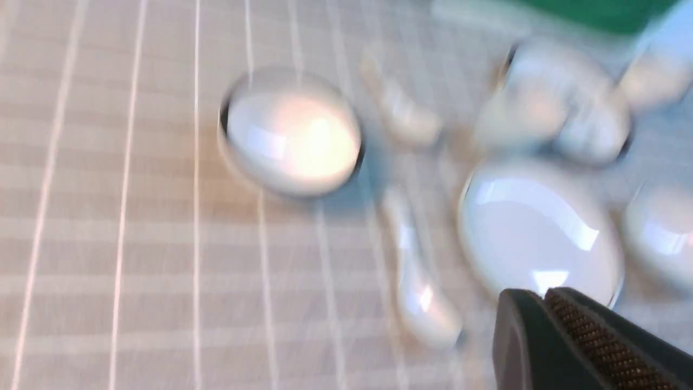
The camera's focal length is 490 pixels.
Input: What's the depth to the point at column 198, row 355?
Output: 12.1 in, roughly.
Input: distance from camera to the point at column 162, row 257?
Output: Estimated at 12.8 in.
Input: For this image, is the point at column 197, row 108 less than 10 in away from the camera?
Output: no
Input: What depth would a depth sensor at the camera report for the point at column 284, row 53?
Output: 17.9 in from the camera.
